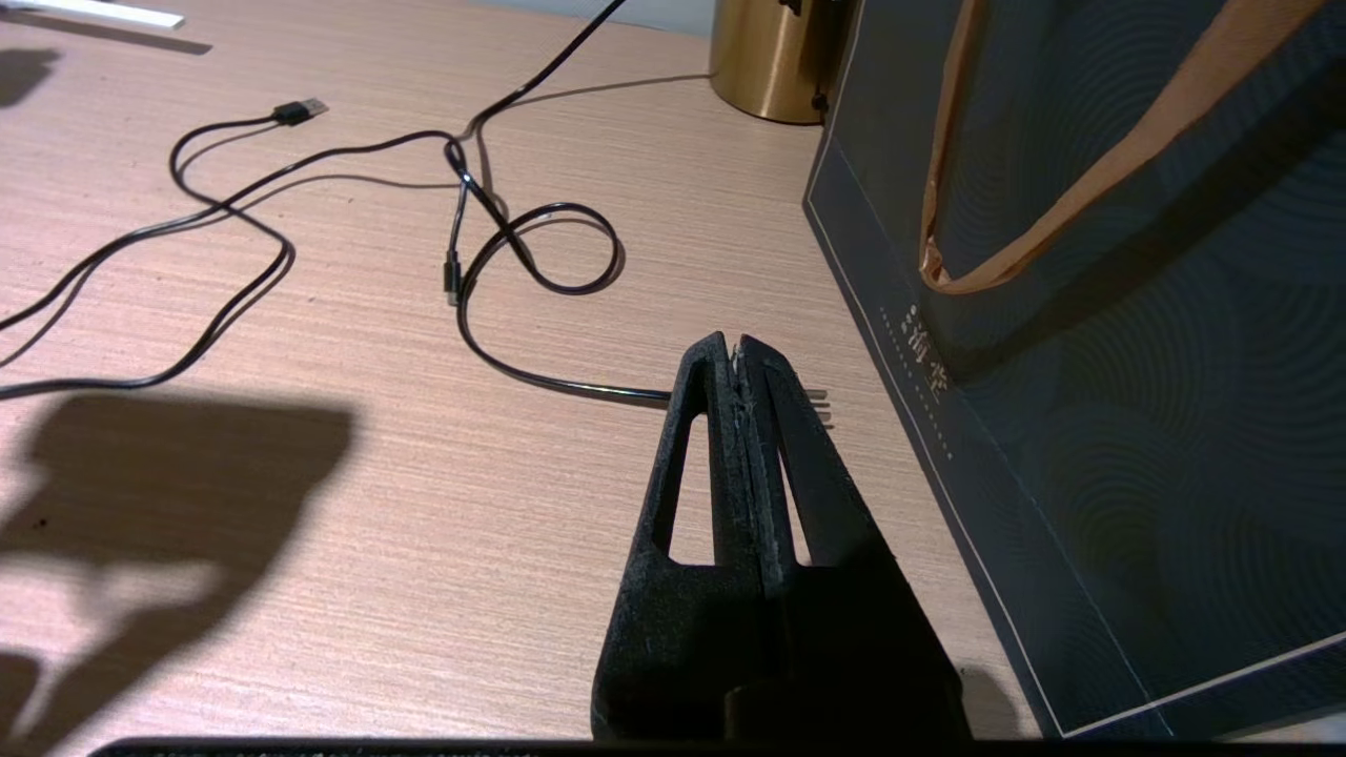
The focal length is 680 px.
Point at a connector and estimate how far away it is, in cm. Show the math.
Pixel: (297, 111)
Opposite edges: (274, 119), (323, 104)
Size in pixels = √((323 - 274)² + (119 - 104)²) = 51 px
True size ≈ 3.4 cm
Depth = focal length · true size / size in pixels = 680 · 3.4 / 51 = 45.3 cm
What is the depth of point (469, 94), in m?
0.502
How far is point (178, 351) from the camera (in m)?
0.340
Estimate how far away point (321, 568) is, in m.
0.279
